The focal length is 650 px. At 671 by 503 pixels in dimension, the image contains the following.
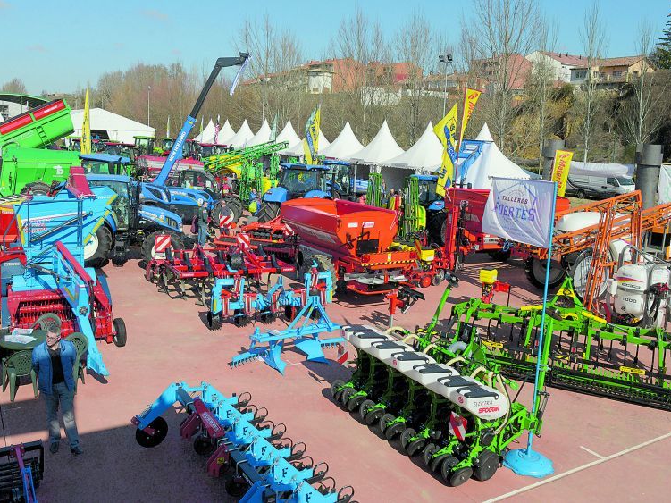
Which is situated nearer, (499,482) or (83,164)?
(499,482)

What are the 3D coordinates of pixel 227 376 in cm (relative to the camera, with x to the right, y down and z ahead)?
(-147, 169, 869)

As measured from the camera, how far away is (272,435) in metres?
6.22

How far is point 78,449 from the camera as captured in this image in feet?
21.2

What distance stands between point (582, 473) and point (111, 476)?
4711 mm

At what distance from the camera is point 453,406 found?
6519mm

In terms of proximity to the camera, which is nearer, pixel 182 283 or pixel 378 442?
pixel 378 442

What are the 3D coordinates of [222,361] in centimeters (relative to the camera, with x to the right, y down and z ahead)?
(-164, 159, 926)

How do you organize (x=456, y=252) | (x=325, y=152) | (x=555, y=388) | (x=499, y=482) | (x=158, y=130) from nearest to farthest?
(x=499, y=482)
(x=555, y=388)
(x=456, y=252)
(x=325, y=152)
(x=158, y=130)

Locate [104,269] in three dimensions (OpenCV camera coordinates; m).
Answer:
(-5.38, 0.42, 14.87)

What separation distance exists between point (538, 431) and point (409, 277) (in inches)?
256

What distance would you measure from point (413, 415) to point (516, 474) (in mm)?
1200

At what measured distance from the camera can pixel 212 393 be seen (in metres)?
6.54

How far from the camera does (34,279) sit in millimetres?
10014

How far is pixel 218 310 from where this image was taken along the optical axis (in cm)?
1053

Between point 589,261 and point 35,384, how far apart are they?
10272 mm

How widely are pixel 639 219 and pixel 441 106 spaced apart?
3025 cm

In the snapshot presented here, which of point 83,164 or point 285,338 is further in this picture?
point 83,164

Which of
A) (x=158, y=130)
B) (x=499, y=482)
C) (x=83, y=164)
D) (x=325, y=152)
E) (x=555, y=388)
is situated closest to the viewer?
(x=499, y=482)

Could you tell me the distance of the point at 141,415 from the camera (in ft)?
21.9

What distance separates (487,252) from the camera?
17566mm

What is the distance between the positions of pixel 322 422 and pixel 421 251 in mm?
6827

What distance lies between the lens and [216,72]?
20371 millimetres
